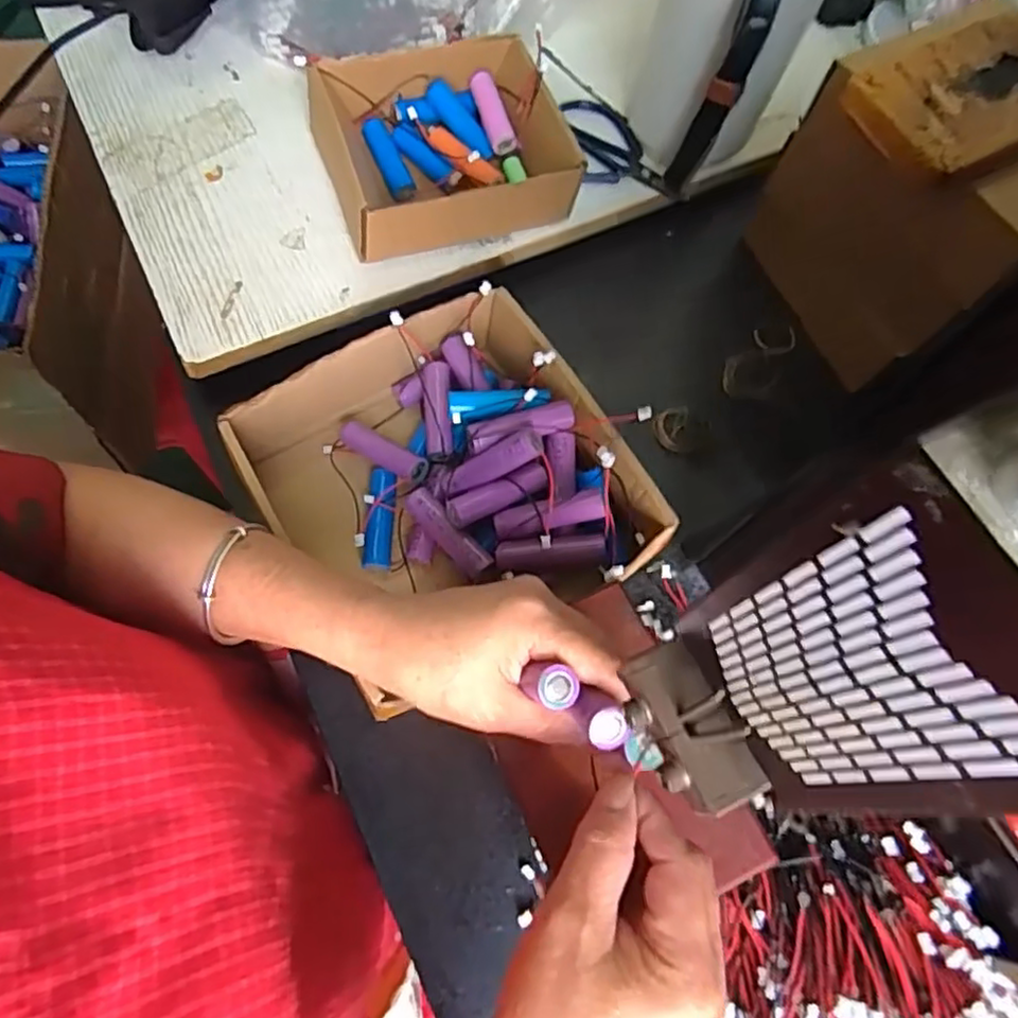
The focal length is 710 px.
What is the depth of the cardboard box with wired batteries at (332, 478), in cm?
44.3
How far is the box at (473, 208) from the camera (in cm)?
50.9
